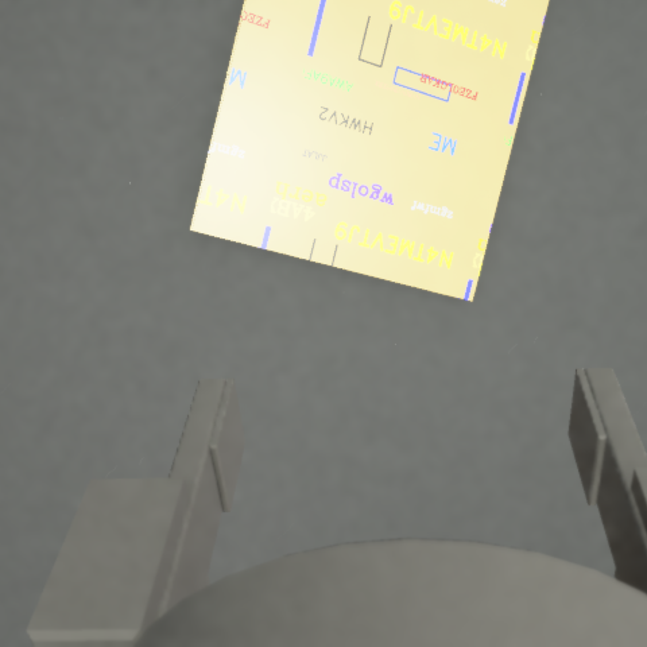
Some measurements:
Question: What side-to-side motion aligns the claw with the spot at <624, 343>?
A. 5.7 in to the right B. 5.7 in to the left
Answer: A. 5.7 in to the right

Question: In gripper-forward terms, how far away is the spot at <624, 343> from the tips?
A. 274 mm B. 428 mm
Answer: A. 274 mm

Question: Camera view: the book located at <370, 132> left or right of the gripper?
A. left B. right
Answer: A. left

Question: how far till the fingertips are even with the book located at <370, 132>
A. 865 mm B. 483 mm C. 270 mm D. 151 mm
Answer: C. 270 mm

